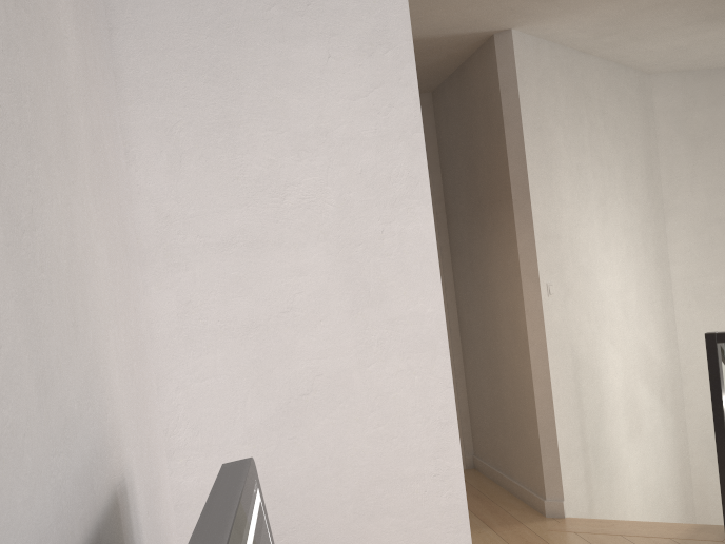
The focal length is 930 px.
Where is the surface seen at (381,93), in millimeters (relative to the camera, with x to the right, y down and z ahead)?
(41, -366, 1945)

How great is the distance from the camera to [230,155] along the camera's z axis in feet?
6.22

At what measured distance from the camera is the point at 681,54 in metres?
6.32

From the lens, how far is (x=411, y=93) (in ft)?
6.41

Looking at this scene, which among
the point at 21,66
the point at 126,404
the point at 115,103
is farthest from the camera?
the point at 115,103

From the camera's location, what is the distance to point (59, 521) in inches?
28.3

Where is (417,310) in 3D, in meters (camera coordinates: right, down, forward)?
(0.12, 0.08, 1.95)

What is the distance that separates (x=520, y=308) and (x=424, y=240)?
339cm

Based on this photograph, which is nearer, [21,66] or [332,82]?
[21,66]

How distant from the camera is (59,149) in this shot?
99 cm

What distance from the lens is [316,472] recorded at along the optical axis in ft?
6.26

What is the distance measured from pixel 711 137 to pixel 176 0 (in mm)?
5942

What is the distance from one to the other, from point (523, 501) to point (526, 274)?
1.43m

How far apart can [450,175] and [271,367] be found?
4.67 m

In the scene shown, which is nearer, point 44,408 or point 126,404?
point 44,408

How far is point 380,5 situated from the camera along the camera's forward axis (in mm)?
1948

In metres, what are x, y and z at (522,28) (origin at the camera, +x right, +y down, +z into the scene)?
(0.87, -1.32, 5.13)

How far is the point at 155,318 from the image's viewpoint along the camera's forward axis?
1.87 metres

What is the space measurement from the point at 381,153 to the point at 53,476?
1.32 m

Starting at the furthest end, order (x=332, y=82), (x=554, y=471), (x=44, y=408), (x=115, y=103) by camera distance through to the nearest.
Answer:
(x=554, y=471)
(x=332, y=82)
(x=115, y=103)
(x=44, y=408)

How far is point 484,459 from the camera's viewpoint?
252 inches

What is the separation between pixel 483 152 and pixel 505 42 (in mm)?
717

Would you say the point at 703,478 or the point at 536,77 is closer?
the point at 536,77
